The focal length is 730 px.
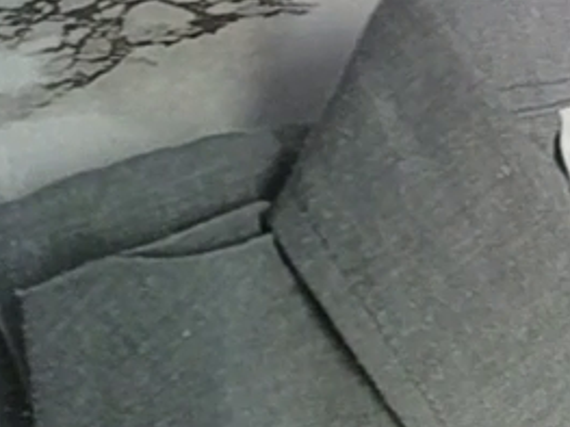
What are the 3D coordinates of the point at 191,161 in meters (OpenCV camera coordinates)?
(-0.016, -0.009, 0.123)

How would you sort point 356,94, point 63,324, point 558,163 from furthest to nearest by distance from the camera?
point 558,163 → point 356,94 → point 63,324

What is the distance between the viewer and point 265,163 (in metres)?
0.129

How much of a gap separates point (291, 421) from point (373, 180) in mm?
45

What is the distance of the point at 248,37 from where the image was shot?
0.489 feet

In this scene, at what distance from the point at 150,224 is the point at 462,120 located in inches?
2.30

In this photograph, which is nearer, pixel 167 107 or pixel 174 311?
pixel 174 311

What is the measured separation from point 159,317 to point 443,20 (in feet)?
0.258

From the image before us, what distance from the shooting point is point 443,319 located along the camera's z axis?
135 mm

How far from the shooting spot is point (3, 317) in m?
0.104

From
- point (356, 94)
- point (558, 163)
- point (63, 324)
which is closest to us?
point (63, 324)

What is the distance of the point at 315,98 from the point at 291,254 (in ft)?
0.155

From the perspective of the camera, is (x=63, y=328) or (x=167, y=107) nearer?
(x=63, y=328)

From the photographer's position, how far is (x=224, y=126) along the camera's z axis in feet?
0.478

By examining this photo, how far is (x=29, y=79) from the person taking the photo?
0.123 m

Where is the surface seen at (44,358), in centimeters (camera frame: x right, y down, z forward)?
(-3.5, 2.2, 10.1)

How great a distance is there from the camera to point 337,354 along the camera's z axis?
0.133 m

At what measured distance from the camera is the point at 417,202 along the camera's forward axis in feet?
0.426

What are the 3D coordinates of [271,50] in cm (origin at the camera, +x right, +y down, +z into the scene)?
(-0.2, -3.4, 15.2)

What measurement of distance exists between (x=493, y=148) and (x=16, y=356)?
9.1cm

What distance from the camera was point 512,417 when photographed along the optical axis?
0.145 meters

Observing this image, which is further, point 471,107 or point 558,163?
point 558,163

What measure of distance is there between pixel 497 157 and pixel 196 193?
2.22 inches
